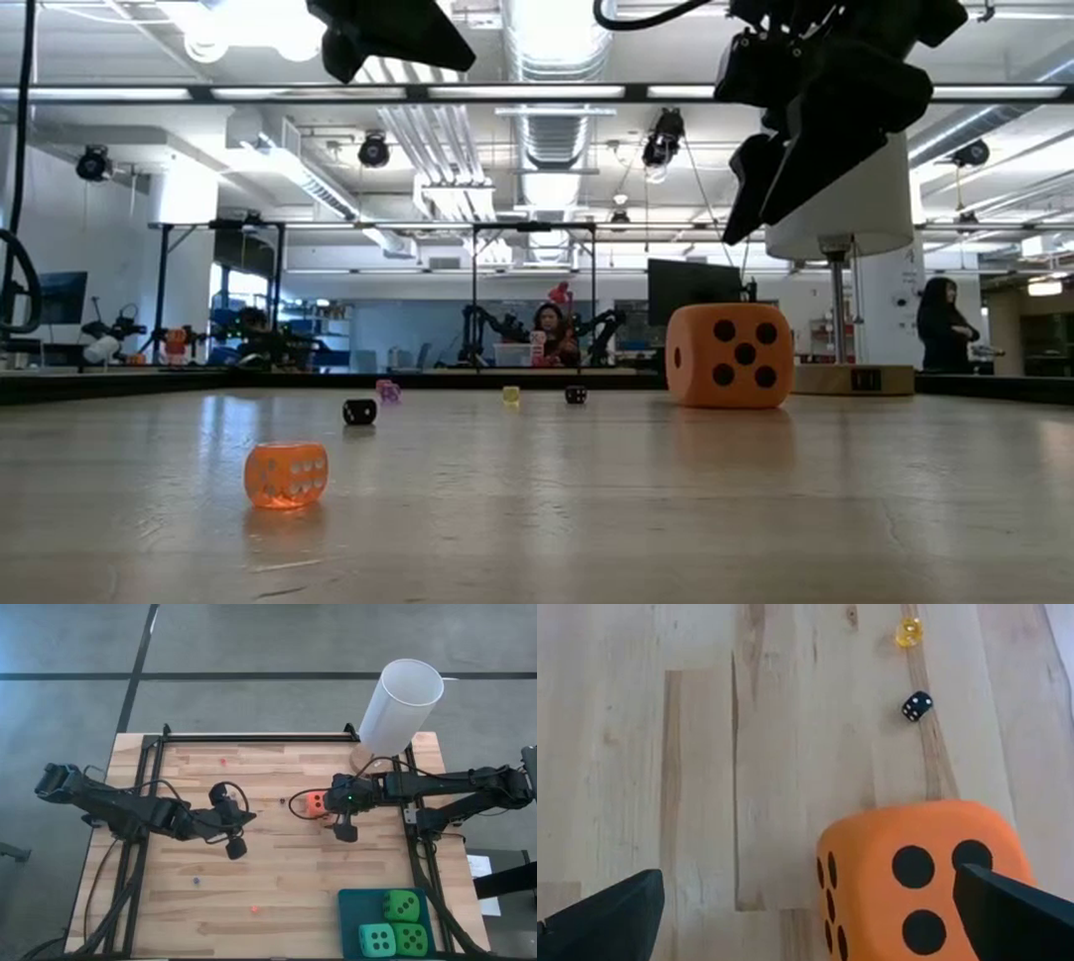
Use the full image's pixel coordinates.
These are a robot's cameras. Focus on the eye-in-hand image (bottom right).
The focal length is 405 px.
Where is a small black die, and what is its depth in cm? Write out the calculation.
Position in the image: (917, 707)
Edge pixels: (906, 717), (928, 694)
Span in the image = sqrt((928 - 906)^2 + (717 - 694)^2) = 32 px
True span: about 1.9 cm
Depth = focal length * true span / span in the image = 405 * 1.9 / 32 = 24.0 cm
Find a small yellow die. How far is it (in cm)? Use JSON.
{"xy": [908, 631], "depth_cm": 27.2}
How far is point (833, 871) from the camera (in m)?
0.18
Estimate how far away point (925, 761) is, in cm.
25.8
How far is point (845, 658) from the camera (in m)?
0.27
